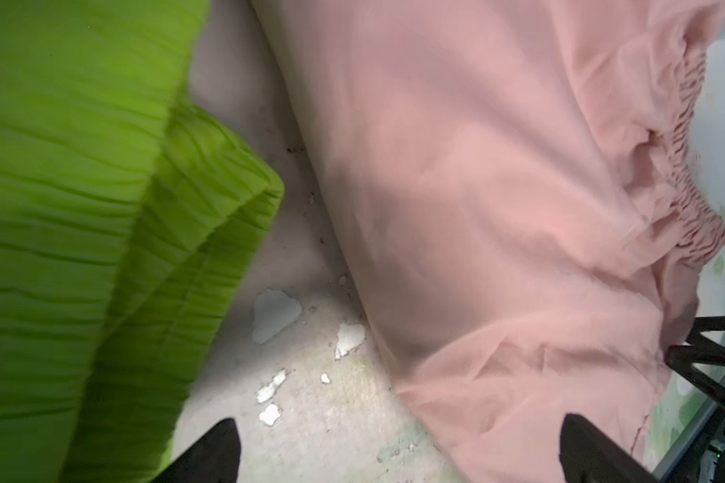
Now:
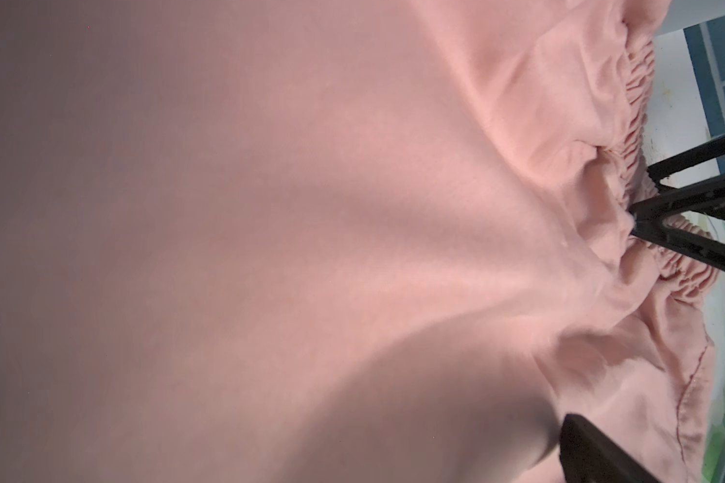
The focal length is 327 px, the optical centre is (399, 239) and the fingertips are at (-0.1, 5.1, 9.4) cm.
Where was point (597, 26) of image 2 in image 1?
[665, 40]
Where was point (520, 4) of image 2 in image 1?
[616, 21]
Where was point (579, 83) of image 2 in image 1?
[644, 79]
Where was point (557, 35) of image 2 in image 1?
[635, 43]
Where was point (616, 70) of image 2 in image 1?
[674, 73]
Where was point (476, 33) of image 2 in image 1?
[582, 35]
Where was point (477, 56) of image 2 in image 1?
[579, 50]
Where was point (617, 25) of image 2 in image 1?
[679, 40]
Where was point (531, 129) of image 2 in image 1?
[602, 106]
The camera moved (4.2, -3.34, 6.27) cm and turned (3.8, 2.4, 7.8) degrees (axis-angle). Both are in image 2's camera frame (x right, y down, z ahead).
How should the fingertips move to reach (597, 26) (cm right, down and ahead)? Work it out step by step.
Same point in image 1: (665, 40)
Lens distortion: small, but non-square pixels can throw off triangulation
Estimated depth ≈ 11.4 cm
Right of the camera ≈ 6.9 cm
Down from the camera ≈ -7.0 cm
Offset = (right, down, depth) − fingertips = (6.9, -7.0, 11.4) − (-0.1, 5.1, 9.4) = (7.0, -12.1, 2.0) cm
Between the fingers? no
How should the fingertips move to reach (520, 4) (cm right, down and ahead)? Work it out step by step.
Same point in image 1: (616, 21)
Lens distortion: small, but non-square pixels can throw off triangulation
Estimated depth ≈ 8.9 cm
Right of the camera ≈ 3.3 cm
Down from the camera ≈ -6.0 cm
Offset = (right, down, depth) − fingertips = (3.3, -6.0, 8.9) − (-0.1, 5.1, 9.4) = (3.4, -11.1, -0.5) cm
Between the fingers? no
